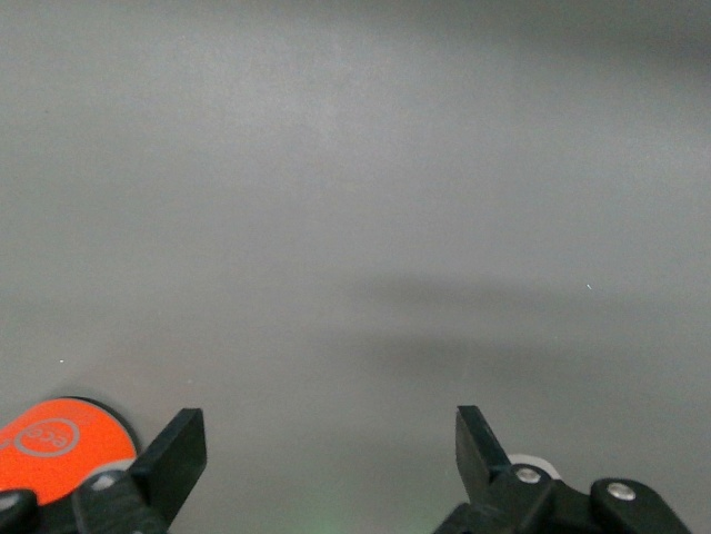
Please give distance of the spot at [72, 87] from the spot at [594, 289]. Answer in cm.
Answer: About 69.7 cm.
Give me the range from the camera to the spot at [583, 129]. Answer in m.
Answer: 0.505 m from the camera.
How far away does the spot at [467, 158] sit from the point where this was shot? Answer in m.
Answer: About 0.519 m from the camera.
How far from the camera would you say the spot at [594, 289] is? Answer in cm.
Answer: 54.8 cm.
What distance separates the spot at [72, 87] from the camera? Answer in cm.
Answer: About 52.0 cm from the camera.
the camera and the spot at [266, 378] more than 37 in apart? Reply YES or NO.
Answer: NO
